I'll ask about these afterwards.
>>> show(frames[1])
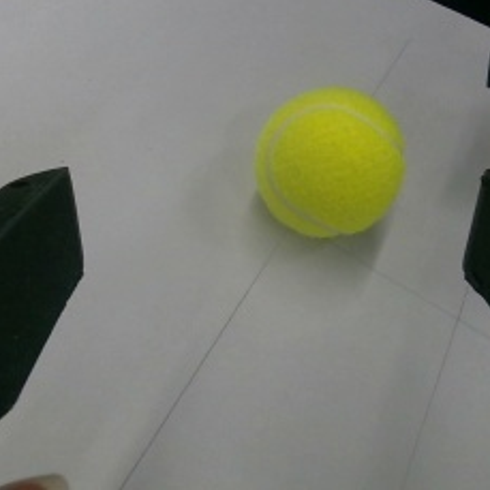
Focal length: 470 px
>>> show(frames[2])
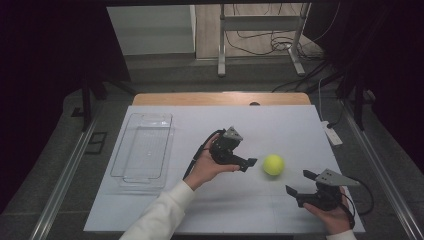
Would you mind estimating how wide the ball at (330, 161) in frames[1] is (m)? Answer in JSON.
{"answer_m": 0.062}

